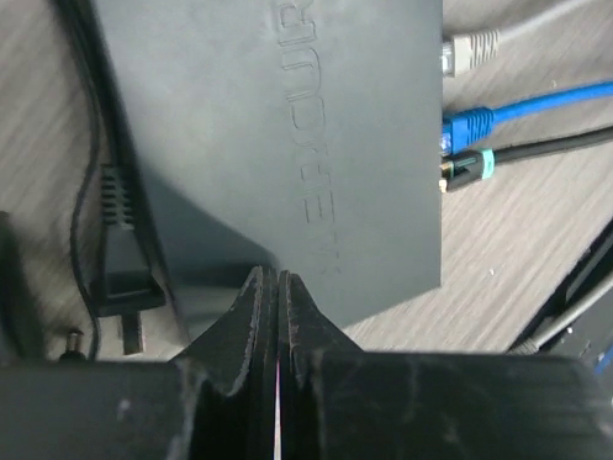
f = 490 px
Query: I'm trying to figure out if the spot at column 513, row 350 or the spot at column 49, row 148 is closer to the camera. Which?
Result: spot at column 49, row 148
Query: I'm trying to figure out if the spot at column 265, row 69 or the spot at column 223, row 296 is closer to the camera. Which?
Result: spot at column 265, row 69
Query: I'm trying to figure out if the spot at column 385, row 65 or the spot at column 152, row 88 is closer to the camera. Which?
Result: spot at column 152, row 88
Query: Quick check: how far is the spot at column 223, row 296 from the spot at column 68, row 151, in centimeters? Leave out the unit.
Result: 6.2
